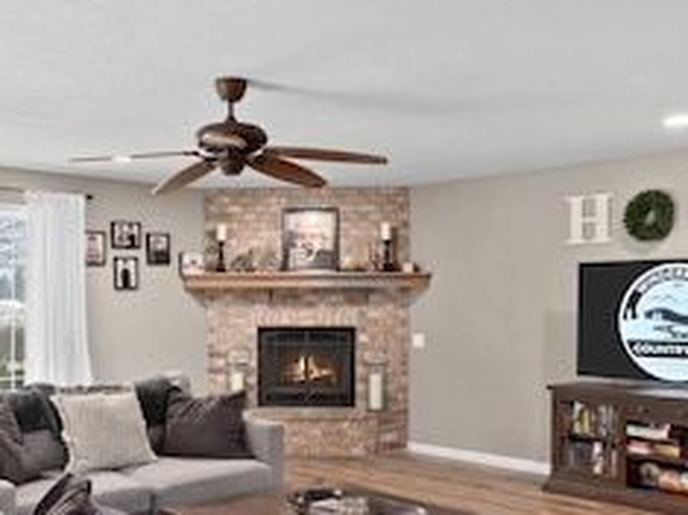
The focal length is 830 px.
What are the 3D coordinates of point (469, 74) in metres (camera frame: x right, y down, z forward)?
(0.61, -0.87, 4.07)

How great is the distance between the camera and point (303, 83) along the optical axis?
420cm

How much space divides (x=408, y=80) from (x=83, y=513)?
2.79 metres

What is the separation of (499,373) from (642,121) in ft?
8.68

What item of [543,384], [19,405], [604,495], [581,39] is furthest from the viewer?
[543,384]

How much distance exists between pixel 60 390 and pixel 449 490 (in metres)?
2.80

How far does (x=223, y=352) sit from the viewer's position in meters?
7.59

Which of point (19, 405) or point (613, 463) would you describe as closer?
point (19, 405)

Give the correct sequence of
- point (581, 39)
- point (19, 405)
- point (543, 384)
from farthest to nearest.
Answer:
1. point (543, 384)
2. point (19, 405)
3. point (581, 39)

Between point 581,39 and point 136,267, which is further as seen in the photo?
point 136,267

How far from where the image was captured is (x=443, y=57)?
3.78m

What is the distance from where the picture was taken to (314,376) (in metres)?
7.61

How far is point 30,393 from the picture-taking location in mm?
4684

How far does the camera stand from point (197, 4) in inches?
125

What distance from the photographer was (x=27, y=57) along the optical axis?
381 centimetres

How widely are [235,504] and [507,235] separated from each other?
12.8 feet

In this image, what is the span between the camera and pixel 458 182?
24.1 feet

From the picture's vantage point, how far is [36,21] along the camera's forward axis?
3361mm

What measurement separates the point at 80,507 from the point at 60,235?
4.94 m

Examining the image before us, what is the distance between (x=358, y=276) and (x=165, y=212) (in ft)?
5.94

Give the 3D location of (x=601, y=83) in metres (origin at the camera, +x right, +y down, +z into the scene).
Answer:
(1.29, -0.86, 4.22)

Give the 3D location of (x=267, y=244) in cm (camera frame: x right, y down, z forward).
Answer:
(-70, -10, 765)

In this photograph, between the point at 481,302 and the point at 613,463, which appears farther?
the point at 481,302
